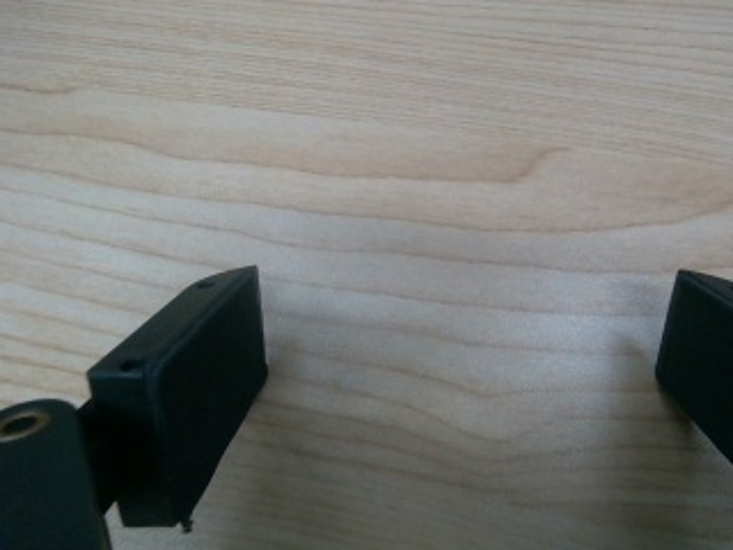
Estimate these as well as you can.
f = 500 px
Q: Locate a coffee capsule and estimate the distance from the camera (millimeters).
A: Not visible
Q: Straight-line distance, the spot at (101, 104) to the wooden table at (408, 147)? Measure in millimeters. Roughly is fine. Just the number.
A: 104
